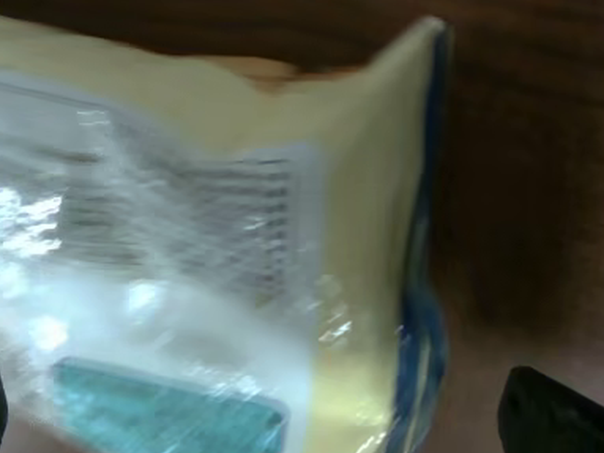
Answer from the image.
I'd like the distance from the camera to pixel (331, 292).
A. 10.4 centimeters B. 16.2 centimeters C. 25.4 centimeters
A
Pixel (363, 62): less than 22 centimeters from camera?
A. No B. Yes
B
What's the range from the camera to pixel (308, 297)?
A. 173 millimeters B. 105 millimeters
B
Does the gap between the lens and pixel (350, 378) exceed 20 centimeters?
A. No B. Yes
A
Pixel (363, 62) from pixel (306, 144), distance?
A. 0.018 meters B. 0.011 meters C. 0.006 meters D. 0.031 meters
D
